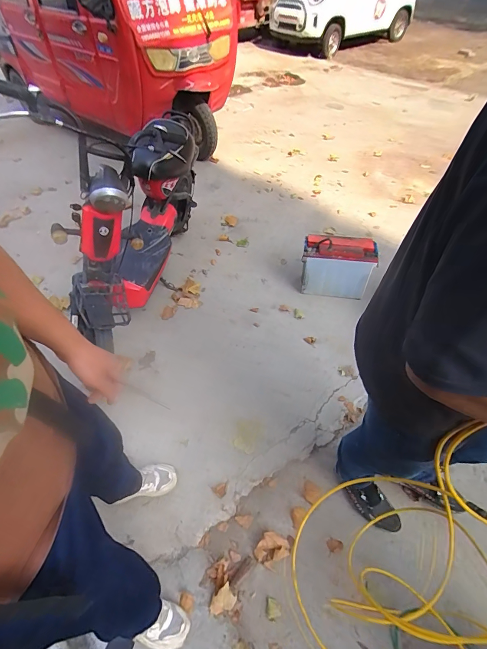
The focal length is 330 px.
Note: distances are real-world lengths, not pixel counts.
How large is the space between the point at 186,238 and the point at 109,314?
1.099 m

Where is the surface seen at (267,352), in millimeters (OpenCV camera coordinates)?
(115, 137, 1624)

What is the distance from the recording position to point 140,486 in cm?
116.6

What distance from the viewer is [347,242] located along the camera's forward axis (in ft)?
5.445

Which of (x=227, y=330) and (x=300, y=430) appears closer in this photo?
(x=300, y=430)

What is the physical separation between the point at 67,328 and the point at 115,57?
2.372 metres

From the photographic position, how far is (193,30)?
2111 mm

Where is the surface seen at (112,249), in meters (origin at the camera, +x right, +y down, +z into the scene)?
(-0.468, -0.268, 1.191)

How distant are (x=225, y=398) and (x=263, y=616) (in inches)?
29.13

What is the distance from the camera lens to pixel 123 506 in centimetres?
117.9

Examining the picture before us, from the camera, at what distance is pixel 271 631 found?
3.302 feet

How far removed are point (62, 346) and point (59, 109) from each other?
79.1cm

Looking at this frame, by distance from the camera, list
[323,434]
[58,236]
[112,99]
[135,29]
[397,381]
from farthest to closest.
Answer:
1. [112,99]
2. [135,29]
3. [323,434]
4. [58,236]
5. [397,381]

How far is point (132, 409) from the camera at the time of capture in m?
1.404

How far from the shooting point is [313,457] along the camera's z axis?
1316 mm

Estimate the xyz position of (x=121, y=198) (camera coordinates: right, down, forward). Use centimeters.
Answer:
(-39.7, -40.8, 108.0)

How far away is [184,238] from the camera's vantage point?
7.174 feet

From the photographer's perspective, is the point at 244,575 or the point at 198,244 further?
the point at 198,244

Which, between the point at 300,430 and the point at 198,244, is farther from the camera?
the point at 198,244

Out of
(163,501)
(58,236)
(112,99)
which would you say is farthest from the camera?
(112,99)

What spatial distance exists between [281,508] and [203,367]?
687 mm

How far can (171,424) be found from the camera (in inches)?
54.63

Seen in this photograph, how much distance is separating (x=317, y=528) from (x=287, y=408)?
452 mm
